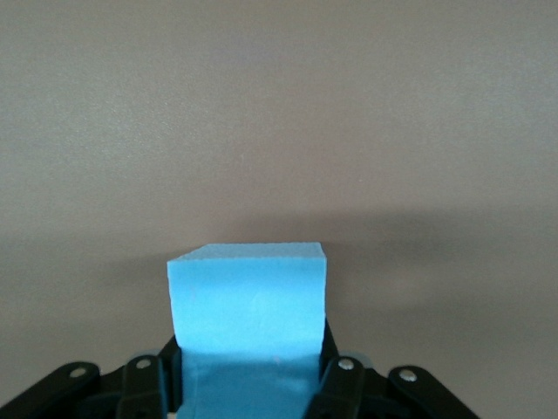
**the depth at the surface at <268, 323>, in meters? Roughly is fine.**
I'd estimate 0.12 meters.

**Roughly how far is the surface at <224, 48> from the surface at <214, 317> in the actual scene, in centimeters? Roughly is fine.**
Around 13 centimeters.

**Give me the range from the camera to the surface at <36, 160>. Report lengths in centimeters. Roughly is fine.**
18 centimeters.

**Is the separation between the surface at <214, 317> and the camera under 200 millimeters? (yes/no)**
Yes

